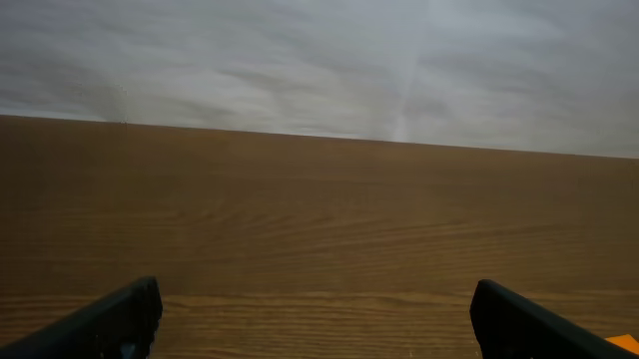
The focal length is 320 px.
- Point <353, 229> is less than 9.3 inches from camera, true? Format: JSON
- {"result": false}
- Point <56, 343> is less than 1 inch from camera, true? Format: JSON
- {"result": false}
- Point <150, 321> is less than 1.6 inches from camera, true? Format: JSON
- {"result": false}
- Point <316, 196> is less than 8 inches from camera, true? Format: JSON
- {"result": false}
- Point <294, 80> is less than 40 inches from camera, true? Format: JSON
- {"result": true}
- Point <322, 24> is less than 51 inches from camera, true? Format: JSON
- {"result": true}
